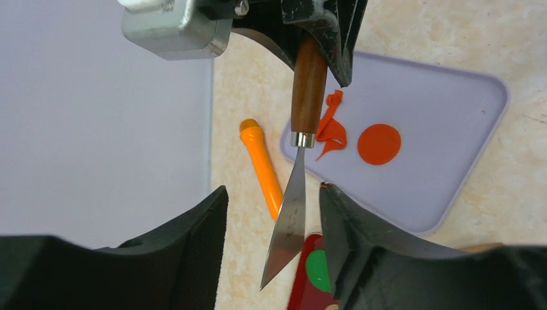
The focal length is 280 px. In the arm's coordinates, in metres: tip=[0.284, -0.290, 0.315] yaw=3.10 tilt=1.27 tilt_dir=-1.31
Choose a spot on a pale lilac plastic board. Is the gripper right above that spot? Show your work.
Pale lilac plastic board: at (443, 103)
Where the gripper would land: (436, 217)
Gap right in the picture: about 0.030 m
Gap up in the picture: about 0.148 m
Picture right, in the arm's axes = (cos(yaw), sin(yaw)) = (cos(3.10), sin(3.10)) = (-0.999, 0.042)
Picture up, in the arm's axes = (-sin(yaw), cos(yaw)) = (-0.042, -0.999)
Move = gap right * picture right + gap up * picture up = 0.030 * (-0.999, 0.042) + 0.148 * (-0.042, -0.999) = (-0.036, -0.147) m
Goal = tip + move = (0.284, -0.290) + (-0.036, -0.147) = (0.248, -0.437) m
Distance to move = sqrt((-0.036)^2 + (-0.147)^2) = 0.151 m
Lined up (within 0.02 m)? 0.151 >= 0.02, so no
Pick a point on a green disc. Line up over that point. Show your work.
Green disc: at (316, 261)
Where the gripper would land: (436, 217)
Gap right in the picture: about -0.181 m
Gap up in the picture: about -0.063 m
Picture right, in the arm's axes = (cos(yaw), sin(yaw)) = (cos(3.10), sin(3.10)) = (-0.999, 0.042)
Picture up, in the arm's axes = (-sin(yaw), cos(yaw)) = (-0.042, -0.999)
Move = gap right * picture right + gap up * picture up = -0.181 * (-0.999, 0.042) + (-0.063) * (-0.042, -0.999) = (0.183, 0.055) m
Goal = tip + move = (0.284, -0.290) + (0.183, 0.055) = (0.467, -0.235) m
Distance to move = sqrt(0.183^2 + 0.055^2) = 0.191 m
Lined up to begin with (within 0.02 m)? 0.191 >= 0.02, so no
